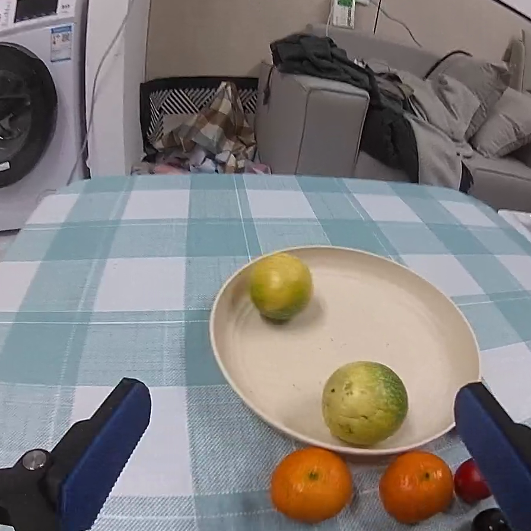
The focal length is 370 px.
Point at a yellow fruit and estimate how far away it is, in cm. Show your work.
Pixel: (280, 283)
Edges: (263, 258), (298, 312)
Apparent span = √((298 − 263)² + (312 − 258)²) = 64 px
True span ≈ 4.6 cm
Depth = focal length × true span / apparent span = 370 × 4.6 / 64 = 26.6 cm
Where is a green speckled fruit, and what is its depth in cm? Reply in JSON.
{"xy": [362, 398], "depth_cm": 17.9}
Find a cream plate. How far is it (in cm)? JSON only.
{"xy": [369, 309], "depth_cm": 30.4}
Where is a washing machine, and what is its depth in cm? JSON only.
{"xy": [6, 133], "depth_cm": 89.6}
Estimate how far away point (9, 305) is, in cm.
23.8
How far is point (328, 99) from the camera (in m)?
0.884
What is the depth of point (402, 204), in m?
0.502
